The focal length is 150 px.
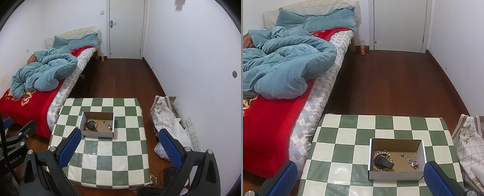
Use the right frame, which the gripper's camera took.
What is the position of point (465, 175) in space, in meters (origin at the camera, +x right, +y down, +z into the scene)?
(0.604, 0.429, 0.665)

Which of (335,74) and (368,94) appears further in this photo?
(368,94)

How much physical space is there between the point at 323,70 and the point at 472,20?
1.34m

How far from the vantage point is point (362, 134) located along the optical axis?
0.59 m

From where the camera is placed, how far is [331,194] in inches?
15.84

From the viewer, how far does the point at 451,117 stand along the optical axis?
1270mm

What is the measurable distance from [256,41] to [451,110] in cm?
198.3

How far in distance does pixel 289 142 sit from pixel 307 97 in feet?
0.91

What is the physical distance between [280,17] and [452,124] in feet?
8.87

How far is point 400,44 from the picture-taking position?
2.34 m

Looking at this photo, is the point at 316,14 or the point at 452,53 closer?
the point at 452,53

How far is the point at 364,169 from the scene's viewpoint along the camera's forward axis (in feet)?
1.56

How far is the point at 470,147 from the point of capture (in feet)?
2.44

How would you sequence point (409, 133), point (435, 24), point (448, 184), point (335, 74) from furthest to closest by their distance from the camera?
point (435, 24) → point (335, 74) → point (409, 133) → point (448, 184)

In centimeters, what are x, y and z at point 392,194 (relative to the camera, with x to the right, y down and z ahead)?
(9.3, 29.4, 40.2)

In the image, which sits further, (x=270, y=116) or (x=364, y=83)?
(x=364, y=83)

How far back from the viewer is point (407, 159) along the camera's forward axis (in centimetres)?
49.5

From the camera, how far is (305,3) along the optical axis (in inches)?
74.65

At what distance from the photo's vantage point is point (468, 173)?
0.65 metres

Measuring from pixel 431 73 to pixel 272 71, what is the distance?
1828mm

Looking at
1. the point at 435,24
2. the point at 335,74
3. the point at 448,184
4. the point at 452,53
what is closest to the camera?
the point at 448,184

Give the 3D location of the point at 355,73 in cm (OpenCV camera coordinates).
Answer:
(-9.9, -29.9, 185.3)

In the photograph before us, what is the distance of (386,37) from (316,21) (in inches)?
42.52
